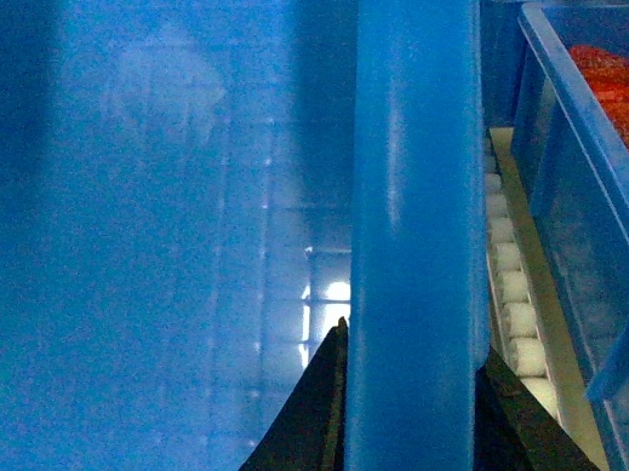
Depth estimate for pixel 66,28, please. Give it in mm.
Depth: 265 millimetres.
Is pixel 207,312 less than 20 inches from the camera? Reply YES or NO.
YES.
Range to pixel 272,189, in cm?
23.4 centimetres, roughly.
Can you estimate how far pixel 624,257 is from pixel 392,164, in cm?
My estimate is 25.1 centimetres.
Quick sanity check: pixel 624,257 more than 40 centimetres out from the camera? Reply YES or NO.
NO.
